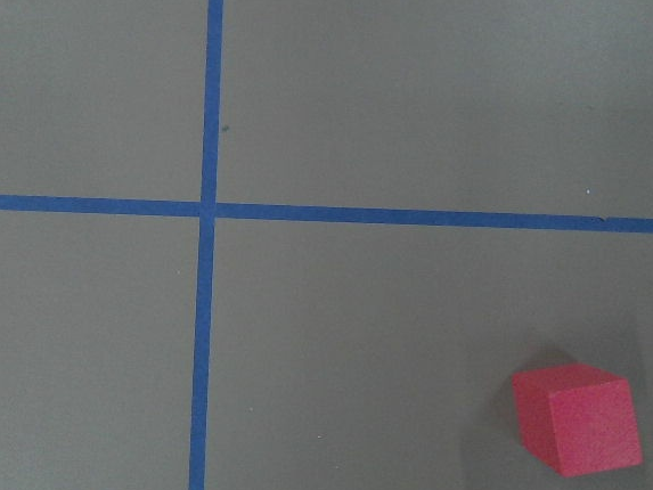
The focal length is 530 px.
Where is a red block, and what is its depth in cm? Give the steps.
Position in the image: (578, 425)
Endpoints: (520, 428), (633, 410)
Size in the image = √((633 - 520)² + (428 - 410)²) = 114 px
True size ≈ 6.8 cm
Distance = focal length · true size / size in the image = 530 · 6.8 / 114 = 31.6 cm
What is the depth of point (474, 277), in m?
0.36
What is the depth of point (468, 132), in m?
0.36
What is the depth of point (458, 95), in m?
0.36
